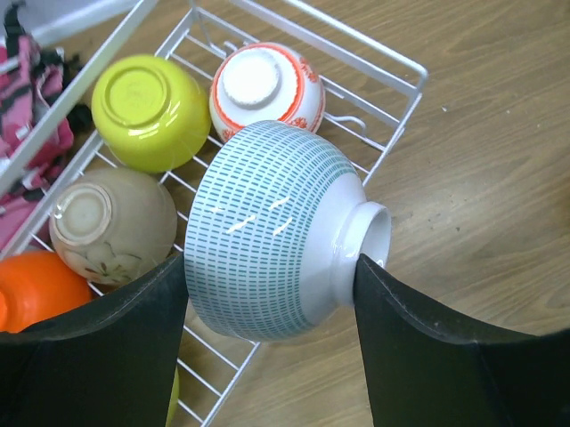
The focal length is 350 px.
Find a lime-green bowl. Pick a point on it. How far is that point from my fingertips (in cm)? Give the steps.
Where the fingertips would meet: pixel (272, 261), depth ≈ 14.9 cm
Lime-green bowl: pixel (147, 112), depth ≈ 30.2 cm
Ahead = object depth − fingertip depth = 30.2 − 14.9 = 15.3 cm
Right of the fingertips ≈ -11.5 cm
Down from the fingertips ≈ -11.0 cm
Total distance = √(ahead² + right² + down²) = √(15.3² + (-11.5)² + (-11.0)²) = 22.1 cm
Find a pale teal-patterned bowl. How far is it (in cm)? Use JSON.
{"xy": [268, 222], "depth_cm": 12.8}
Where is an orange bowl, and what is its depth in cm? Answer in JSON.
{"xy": [36, 289], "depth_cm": 29.2}
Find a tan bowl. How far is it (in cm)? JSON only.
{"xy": [112, 222], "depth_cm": 27.9}
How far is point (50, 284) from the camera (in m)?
0.300
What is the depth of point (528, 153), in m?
0.355
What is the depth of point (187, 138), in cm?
32.9
